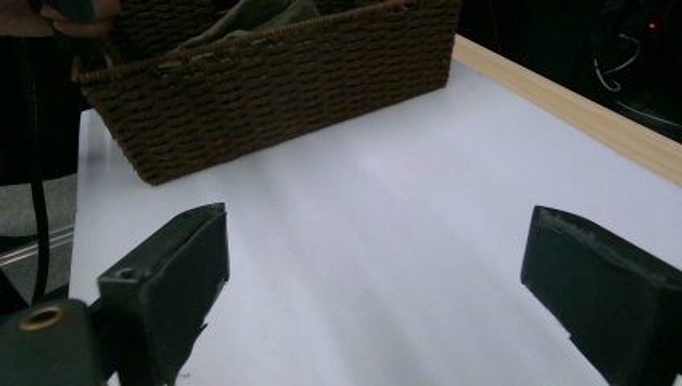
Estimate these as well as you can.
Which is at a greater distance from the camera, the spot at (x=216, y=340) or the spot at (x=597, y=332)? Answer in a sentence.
That would be the spot at (x=216, y=340).

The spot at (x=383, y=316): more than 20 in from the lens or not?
no

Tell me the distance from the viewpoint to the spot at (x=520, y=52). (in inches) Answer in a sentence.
The camera is 53.4 in from the spot at (x=520, y=52).

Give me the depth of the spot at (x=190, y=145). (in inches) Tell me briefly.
13.6 in from the camera.

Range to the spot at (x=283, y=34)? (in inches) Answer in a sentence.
I'd say 12.4 in.

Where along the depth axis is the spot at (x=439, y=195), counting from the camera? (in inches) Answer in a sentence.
The depth is 12.7 in.

